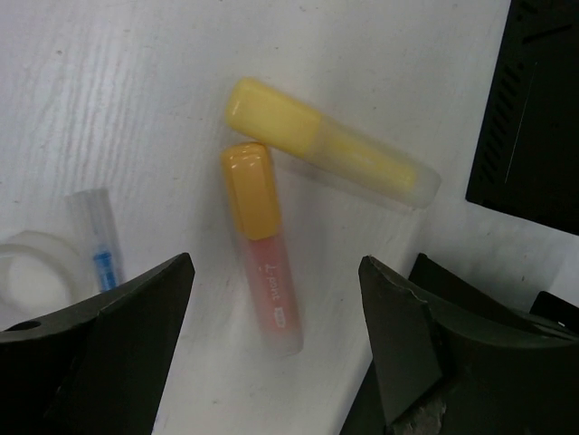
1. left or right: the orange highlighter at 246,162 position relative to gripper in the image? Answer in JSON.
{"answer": "left"}
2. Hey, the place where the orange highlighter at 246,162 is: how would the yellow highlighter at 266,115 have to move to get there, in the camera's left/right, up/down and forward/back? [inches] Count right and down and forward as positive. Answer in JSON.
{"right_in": -0.4, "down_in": 0.8, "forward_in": 0.2}
